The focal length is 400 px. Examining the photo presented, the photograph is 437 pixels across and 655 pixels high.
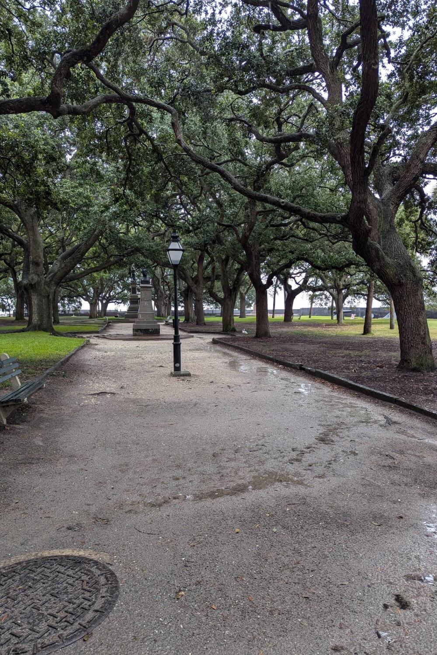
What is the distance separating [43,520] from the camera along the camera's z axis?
3238 mm

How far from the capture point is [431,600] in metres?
2.30

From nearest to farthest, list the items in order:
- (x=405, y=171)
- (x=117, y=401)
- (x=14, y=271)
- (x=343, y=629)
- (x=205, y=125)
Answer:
(x=343, y=629)
(x=117, y=401)
(x=405, y=171)
(x=205, y=125)
(x=14, y=271)

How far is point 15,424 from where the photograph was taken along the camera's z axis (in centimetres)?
585

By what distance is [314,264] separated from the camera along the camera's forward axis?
756 inches

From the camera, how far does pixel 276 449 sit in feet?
15.9

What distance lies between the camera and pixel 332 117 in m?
8.52

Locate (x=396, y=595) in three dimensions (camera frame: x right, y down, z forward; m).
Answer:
(1.03, 1.55, 2.34)

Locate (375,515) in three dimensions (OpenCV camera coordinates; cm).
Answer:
(126, 152, 327)

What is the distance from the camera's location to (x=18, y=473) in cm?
421

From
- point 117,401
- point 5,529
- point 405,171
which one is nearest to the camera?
point 5,529

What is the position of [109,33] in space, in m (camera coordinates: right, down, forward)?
(-2.03, -5.45, 7.50)

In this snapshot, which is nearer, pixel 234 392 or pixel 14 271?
pixel 234 392

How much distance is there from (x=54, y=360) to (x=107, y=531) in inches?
370

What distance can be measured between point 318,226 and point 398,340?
6.73 metres

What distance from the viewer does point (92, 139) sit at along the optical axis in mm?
11438

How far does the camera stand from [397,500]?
3.52 meters

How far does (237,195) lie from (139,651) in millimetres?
18068

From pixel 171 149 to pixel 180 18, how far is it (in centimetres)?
386

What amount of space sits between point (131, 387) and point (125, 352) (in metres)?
7.08

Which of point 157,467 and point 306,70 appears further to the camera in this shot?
point 306,70

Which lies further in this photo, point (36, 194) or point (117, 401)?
point (36, 194)

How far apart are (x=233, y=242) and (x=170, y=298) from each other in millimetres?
33983
